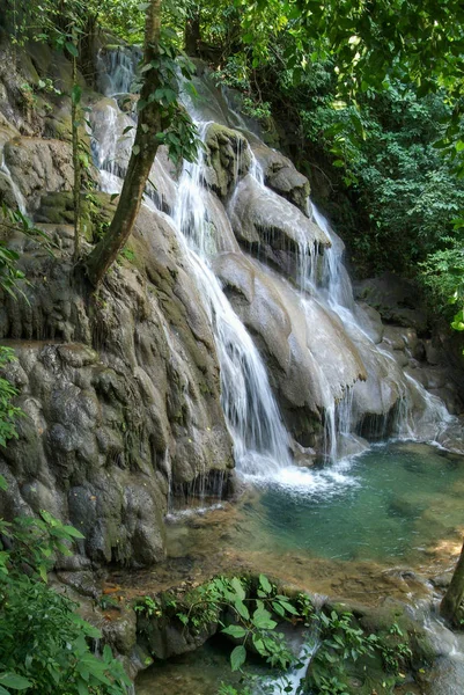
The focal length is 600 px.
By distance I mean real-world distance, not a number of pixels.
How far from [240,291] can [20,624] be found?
7.32 m

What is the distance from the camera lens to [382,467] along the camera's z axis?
948 centimetres

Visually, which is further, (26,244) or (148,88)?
(26,244)

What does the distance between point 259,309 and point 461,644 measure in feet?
19.0

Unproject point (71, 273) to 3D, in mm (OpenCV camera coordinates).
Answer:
(-1702, -778, 6297)

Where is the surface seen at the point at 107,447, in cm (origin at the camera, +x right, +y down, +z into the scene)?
(-123, 98, 585)

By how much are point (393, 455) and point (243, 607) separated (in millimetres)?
8176

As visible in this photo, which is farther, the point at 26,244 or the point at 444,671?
the point at 26,244

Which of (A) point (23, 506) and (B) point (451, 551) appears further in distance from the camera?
(B) point (451, 551)

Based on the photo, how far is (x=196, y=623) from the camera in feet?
16.5

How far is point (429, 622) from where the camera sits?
5.25 m

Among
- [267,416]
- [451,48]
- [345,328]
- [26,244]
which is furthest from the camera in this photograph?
[345,328]

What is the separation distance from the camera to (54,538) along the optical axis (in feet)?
10.4

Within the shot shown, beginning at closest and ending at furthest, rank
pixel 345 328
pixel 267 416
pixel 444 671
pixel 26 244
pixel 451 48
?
pixel 451 48 → pixel 444 671 → pixel 26 244 → pixel 267 416 → pixel 345 328

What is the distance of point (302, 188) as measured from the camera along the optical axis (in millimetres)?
12484

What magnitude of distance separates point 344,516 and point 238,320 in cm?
342

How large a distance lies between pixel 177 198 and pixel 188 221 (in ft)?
1.36

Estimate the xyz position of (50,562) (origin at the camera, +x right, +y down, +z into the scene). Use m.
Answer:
(-1.13, 1.34, 3.71)

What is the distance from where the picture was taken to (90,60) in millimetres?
11367

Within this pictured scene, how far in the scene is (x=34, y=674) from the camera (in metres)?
2.62

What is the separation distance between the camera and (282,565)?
6.12m

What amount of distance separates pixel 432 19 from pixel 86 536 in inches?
186

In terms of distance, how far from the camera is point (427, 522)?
295 inches
